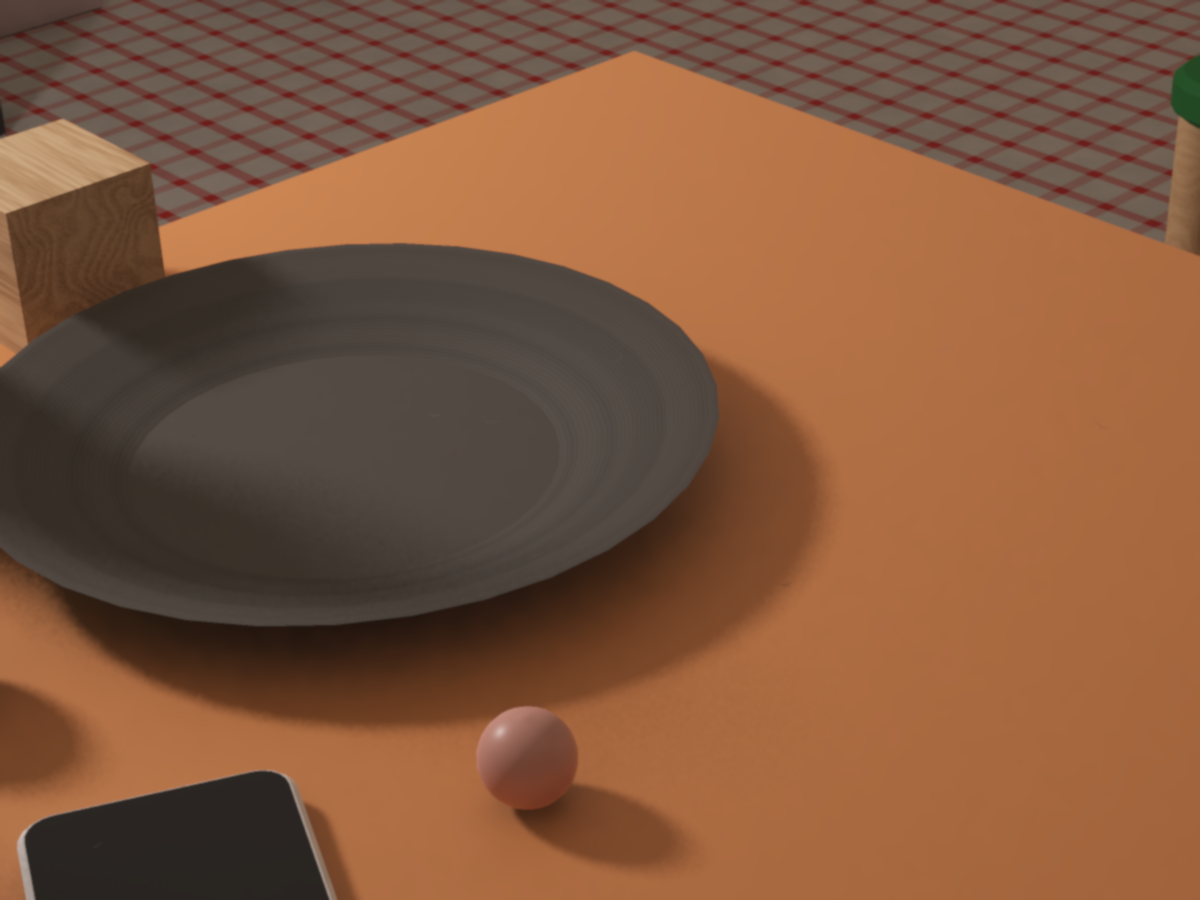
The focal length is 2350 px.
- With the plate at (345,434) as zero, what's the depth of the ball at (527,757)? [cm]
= -17.4
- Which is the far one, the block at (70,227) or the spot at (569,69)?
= spot at (569,69)
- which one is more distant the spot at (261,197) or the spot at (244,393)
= spot at (261,197)
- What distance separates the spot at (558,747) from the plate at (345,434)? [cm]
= 20.2
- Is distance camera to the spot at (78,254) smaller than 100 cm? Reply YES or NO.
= YES.
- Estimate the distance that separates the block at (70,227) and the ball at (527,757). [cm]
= 31.5
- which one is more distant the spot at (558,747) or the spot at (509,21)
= spot at (509,21)
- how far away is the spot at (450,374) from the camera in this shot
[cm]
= 79.5
